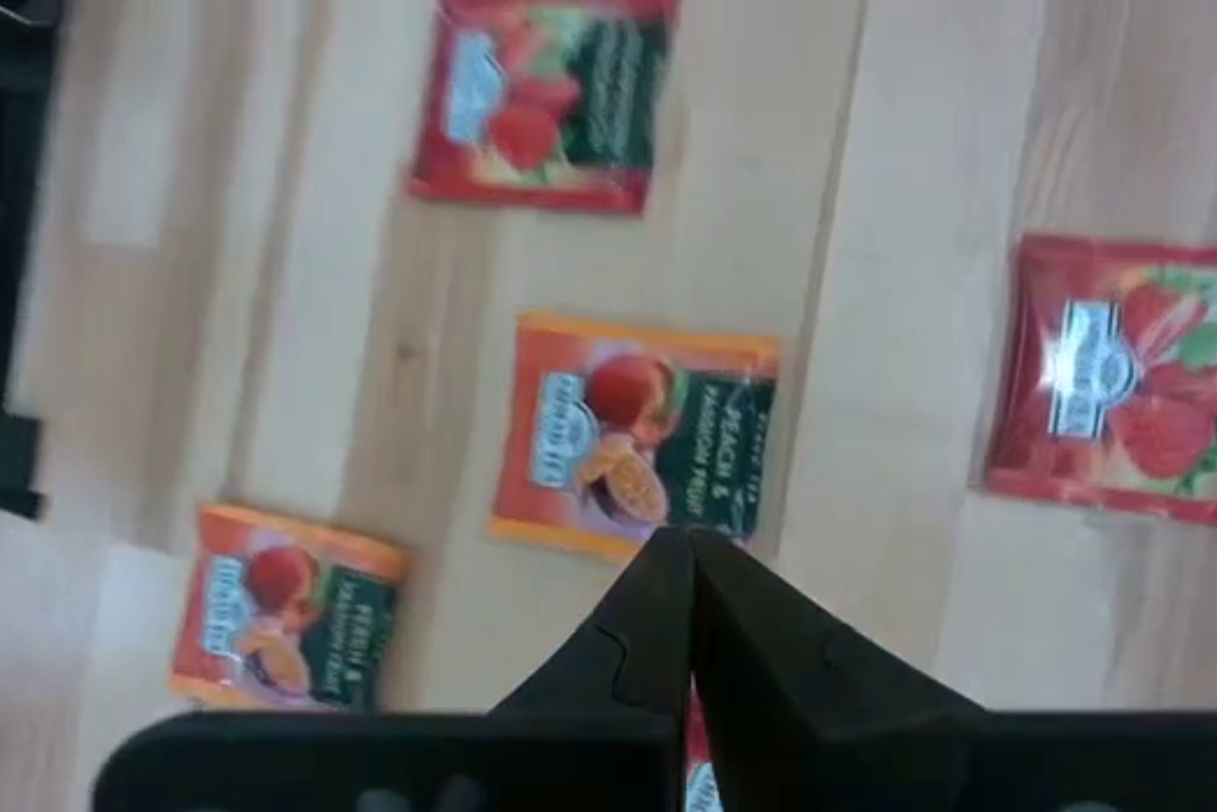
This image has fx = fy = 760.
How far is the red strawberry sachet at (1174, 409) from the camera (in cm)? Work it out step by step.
Physical size: about 6.4 cm
Edge pixels: (1169, 516), (1184, 249)
Size in the image = sqrt((1184 - 1169)^2 + (516 - 249)^2) = 267 px
Depth = focal length * physical size / size in the image = 760 * 6.4 / 267 = 18.2 cm
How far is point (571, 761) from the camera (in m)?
0.036
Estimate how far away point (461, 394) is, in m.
0.223
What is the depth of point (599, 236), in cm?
21.5
